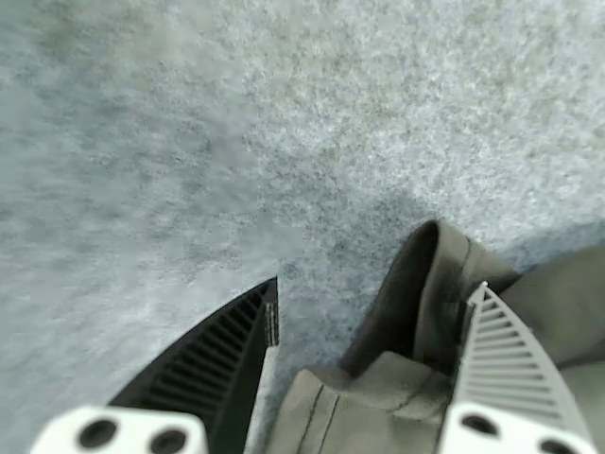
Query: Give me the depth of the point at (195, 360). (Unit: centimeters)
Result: 9.4 cm
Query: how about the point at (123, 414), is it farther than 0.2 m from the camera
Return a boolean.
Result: False
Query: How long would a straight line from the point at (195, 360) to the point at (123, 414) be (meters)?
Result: 0.022 m
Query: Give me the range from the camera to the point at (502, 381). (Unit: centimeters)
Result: 8.7 cm
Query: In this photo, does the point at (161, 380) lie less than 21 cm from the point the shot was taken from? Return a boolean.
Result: True
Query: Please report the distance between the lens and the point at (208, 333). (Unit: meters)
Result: 0.102 m
